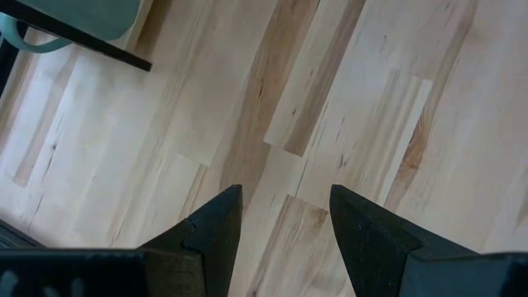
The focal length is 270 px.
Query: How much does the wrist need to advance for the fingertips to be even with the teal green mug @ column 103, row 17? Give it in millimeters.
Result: 169 millimeters
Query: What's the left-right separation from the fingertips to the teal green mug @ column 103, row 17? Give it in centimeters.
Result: 15.8 centimeters left
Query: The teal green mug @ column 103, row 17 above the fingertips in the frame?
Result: yes
